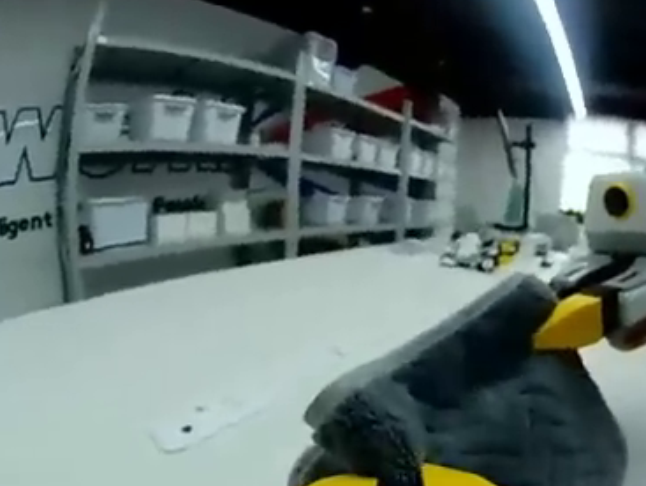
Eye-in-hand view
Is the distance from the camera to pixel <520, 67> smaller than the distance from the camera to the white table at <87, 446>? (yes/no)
No
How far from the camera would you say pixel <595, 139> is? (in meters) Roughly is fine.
4.56m, roughly.
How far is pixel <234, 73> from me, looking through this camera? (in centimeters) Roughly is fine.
Around 228cm.
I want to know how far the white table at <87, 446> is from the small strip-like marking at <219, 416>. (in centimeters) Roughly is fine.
That's roughly 14cm.
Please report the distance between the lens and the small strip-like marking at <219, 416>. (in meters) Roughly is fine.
It's about 0.32m away.
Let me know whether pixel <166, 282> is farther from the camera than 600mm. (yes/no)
Yes
